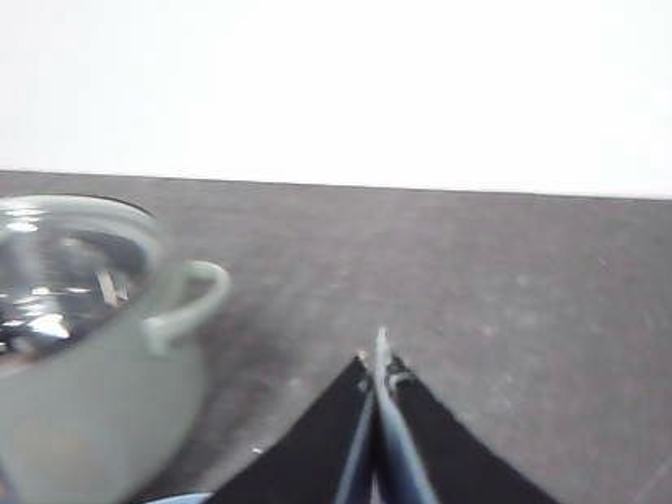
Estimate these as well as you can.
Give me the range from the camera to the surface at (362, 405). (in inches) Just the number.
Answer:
4.3
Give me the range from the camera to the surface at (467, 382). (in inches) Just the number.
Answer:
20.7
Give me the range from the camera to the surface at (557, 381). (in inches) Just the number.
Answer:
20.3
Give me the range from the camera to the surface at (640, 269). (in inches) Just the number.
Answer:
24.9
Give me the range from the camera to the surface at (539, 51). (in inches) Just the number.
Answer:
28.3
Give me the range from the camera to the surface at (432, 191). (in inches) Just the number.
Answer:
32.9
